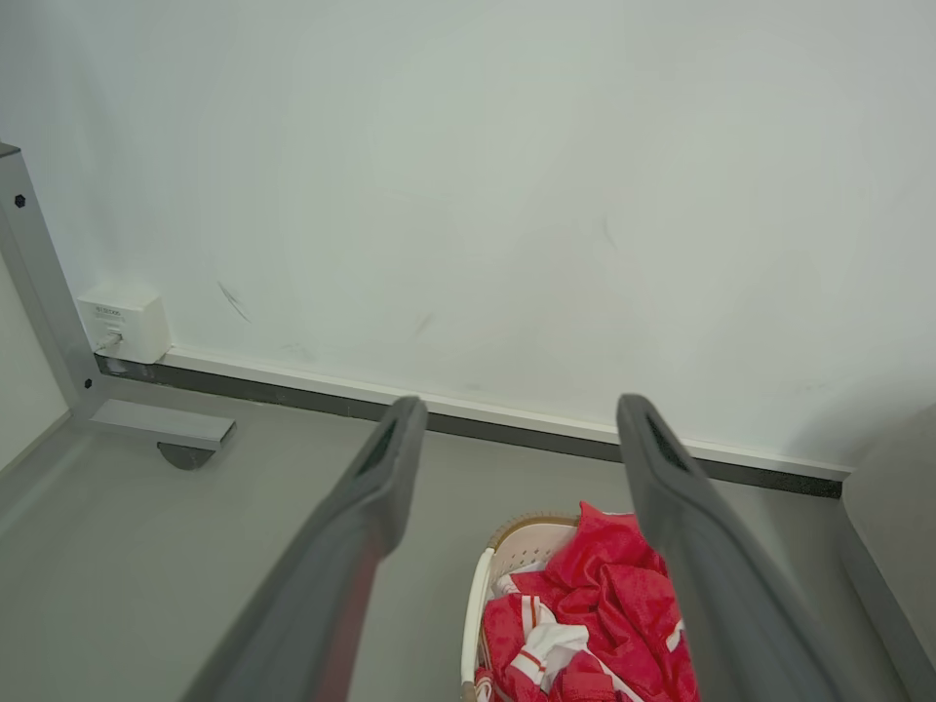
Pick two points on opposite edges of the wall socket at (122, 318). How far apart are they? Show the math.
Actual size: about 10.6 cm
Edge pixels: (114, 285), (134, 360)
Size in pixels = sqrt((134 - 114)^2 + (360 - 285)^2) = 78 px
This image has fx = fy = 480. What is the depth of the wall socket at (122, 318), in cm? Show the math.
Depth = focal length * actual size / size in pixels = 480 * 10.6 / 78 = 65.2 cm
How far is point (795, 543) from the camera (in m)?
0.72
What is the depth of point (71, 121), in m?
0.53
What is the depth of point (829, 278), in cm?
59.4
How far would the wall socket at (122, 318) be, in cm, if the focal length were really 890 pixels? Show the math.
Depth = focal length * actual size / size in pixels = 890 * 10.6 / 78 = 120.9 cm
